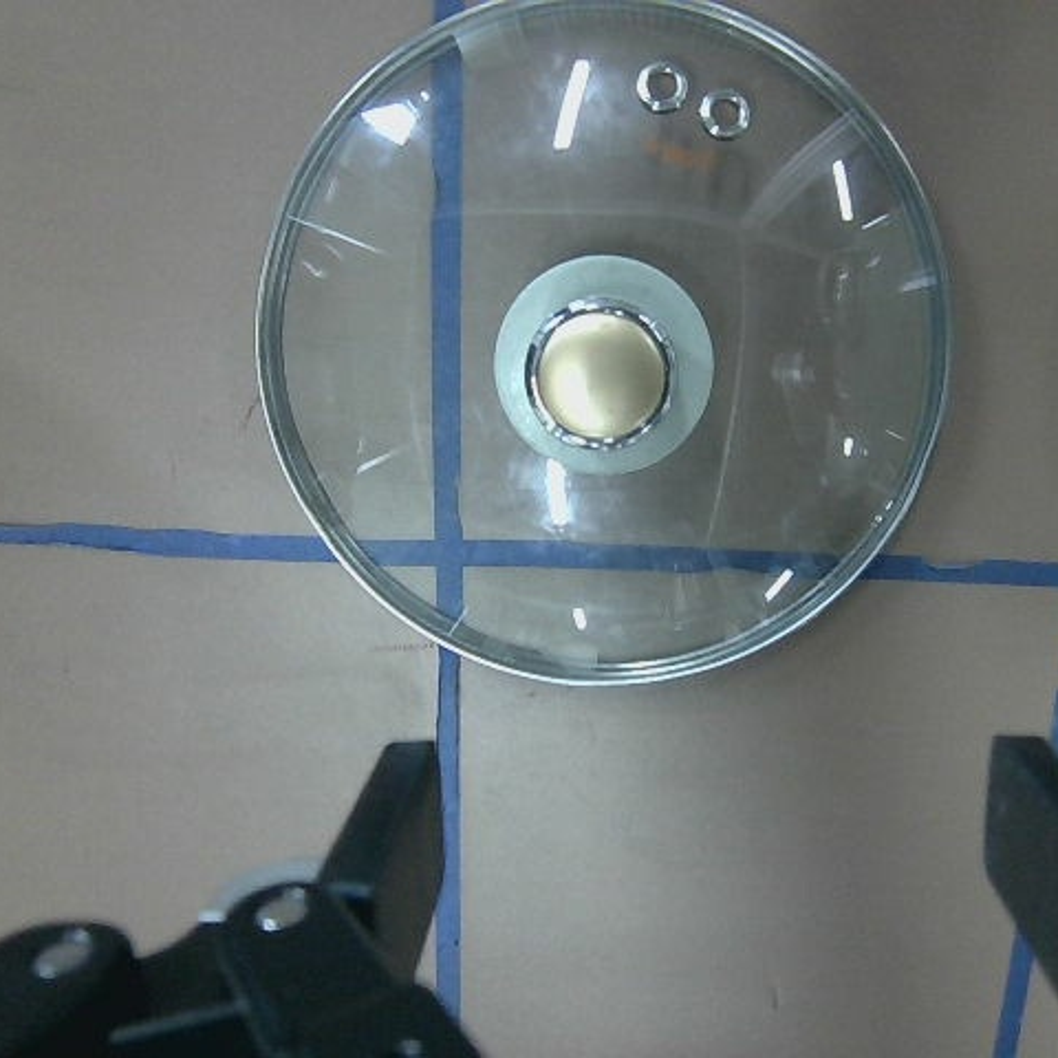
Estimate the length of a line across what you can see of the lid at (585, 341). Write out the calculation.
True size ≈ 23.7 cm
Edge pixels: (258, 341), (946, 341)
Size in pixels = 946 - 258 = 688 px
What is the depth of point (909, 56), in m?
0.336
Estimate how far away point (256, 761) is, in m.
0.399
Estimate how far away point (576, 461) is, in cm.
32.4
